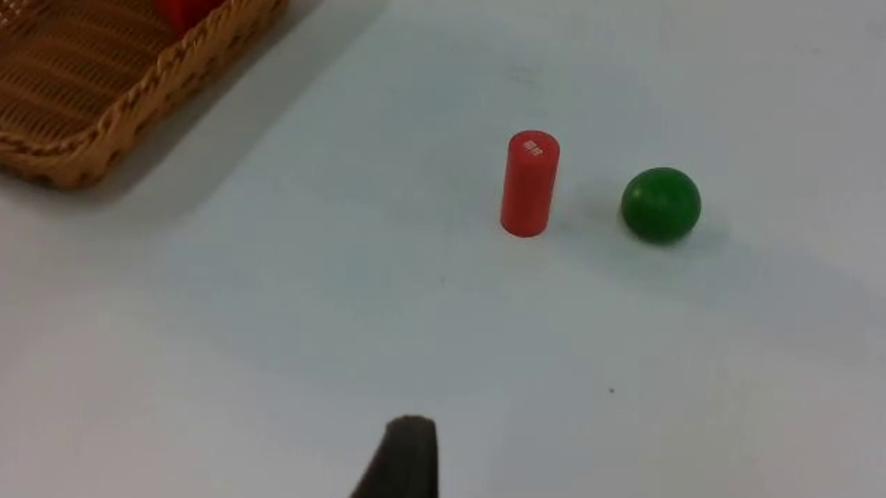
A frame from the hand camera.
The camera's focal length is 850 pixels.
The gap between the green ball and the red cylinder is 4.2 centimeters.
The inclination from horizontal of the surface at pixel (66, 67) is 2 deg.
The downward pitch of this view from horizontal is 50 deg.
